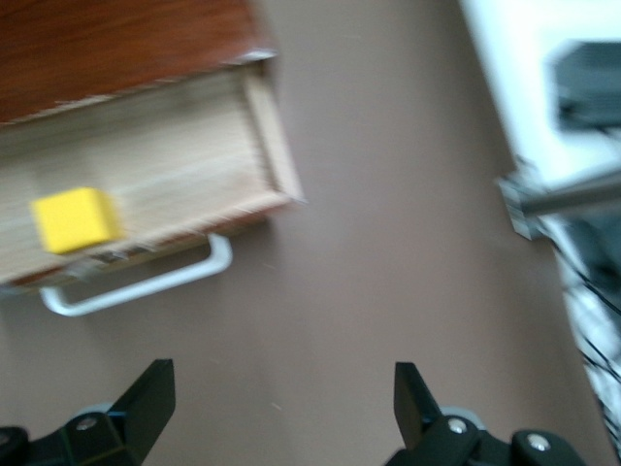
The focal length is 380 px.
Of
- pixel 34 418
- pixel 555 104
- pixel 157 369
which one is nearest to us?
pixel 157 369

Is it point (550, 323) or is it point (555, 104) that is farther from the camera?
point (550, 323)

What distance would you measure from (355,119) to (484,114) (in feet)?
0.672

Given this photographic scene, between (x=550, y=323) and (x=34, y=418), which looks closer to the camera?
(x=34, y=418)

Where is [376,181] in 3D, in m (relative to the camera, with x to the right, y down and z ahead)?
(0.092, -0.077, 0.543)

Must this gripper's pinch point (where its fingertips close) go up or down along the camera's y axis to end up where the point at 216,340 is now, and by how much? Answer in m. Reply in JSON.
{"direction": "down", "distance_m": 0.081}

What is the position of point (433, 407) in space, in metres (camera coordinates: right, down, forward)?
(0.037, 0.053, 0.115)

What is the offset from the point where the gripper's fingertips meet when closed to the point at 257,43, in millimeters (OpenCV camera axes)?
(-35, -217, 142)

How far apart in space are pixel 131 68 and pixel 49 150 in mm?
141

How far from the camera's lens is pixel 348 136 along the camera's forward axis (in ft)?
1.775

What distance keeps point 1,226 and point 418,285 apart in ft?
1.620

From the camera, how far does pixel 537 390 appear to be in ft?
1.830

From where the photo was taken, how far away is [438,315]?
0.544 meters

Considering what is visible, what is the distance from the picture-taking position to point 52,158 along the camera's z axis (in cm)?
36.2

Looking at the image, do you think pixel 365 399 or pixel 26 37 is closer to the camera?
pixel 26 37

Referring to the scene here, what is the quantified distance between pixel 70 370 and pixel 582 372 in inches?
28.72

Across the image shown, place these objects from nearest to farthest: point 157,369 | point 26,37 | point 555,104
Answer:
point 157,369 < point 26,37 < point 555,104

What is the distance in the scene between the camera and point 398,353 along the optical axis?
532 mm

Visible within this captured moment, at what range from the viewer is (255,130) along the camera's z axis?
1.262 ft

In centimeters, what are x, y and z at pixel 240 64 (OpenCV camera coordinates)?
(-6.1, -14.2, 31.2)

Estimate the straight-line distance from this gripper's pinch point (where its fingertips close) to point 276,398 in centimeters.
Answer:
38.0

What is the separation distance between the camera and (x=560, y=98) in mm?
525

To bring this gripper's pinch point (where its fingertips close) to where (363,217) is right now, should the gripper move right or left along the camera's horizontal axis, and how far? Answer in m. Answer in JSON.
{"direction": "right", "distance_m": 0.083}

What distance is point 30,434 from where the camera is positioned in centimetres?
46.2

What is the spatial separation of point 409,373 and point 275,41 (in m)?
0.525

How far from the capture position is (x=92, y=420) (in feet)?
0.350

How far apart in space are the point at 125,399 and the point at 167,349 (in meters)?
0.406
